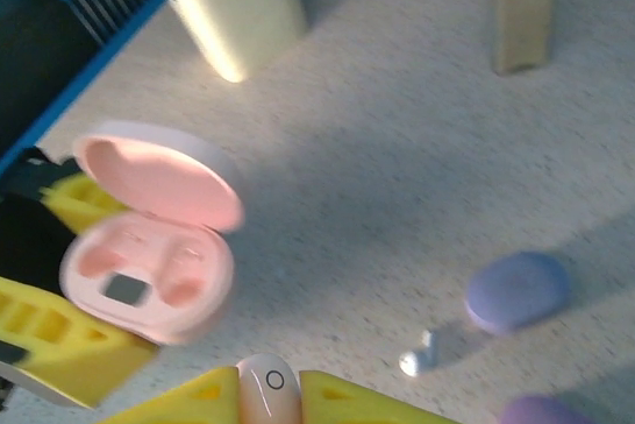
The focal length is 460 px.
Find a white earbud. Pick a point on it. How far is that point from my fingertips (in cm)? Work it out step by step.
Where the fingertips would meet: pixel (272, 394), depth ≈ 9.3 cm
White earbud: pixel (420, 360), depth ≈ 28.5 cm
Ahead = object depth - fingertip depth = 28.5 - 9.3 = 19.2 cm
Right of the fingertips ≈ 9.6 cm
Down from the fingertips ≈ 5.1 cm
Distance = √(ahead² + right² + down²) = √(19.2² + 9.6² + 5.1²) = 22.1 cm
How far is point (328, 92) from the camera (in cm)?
46.7
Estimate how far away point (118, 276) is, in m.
0.144
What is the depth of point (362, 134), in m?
0.418
